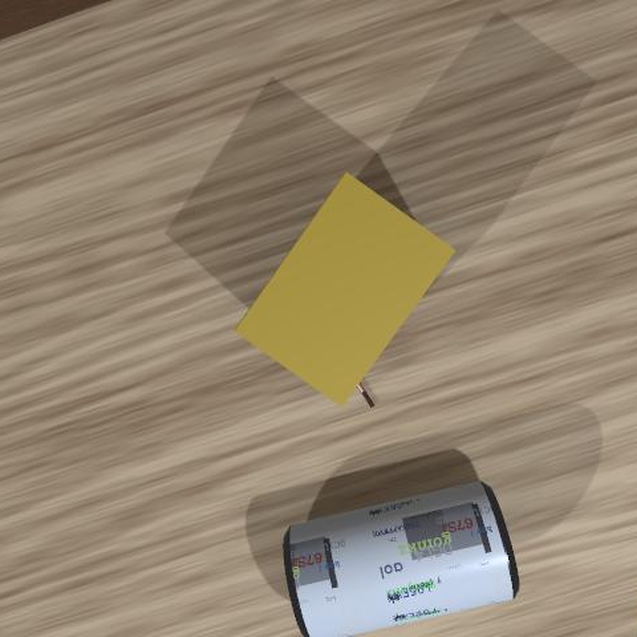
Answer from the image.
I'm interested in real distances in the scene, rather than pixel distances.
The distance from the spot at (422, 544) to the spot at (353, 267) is 6.1 inches.
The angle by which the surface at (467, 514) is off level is 51°.
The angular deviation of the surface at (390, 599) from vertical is 80°.
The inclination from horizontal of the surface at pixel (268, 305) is 0°.
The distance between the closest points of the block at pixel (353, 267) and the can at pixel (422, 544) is 2.9 inches.
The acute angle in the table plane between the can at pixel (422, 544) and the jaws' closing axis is 14°.
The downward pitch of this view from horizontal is 85°.
